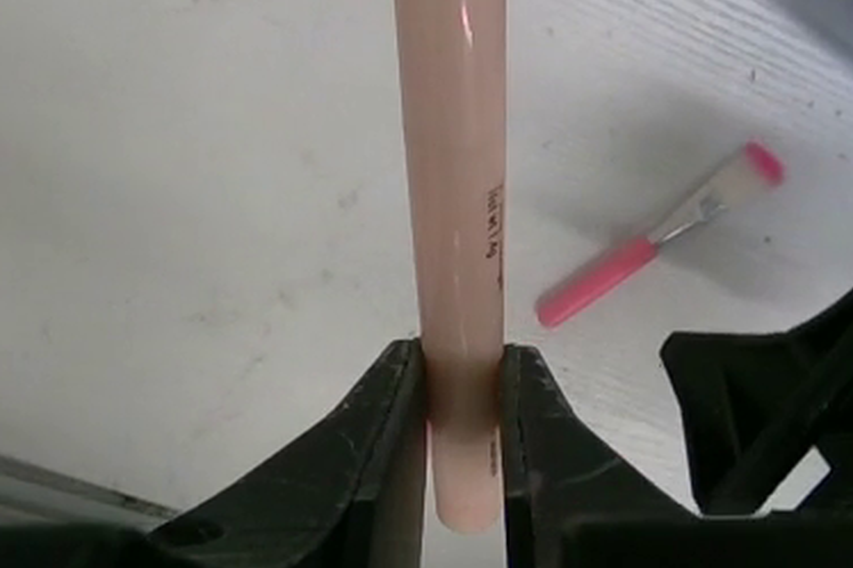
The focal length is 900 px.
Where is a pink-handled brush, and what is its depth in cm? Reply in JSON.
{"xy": [751, 169], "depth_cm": 38.5}
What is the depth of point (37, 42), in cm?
33.5
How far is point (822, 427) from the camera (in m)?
0.257
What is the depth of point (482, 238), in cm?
12.0
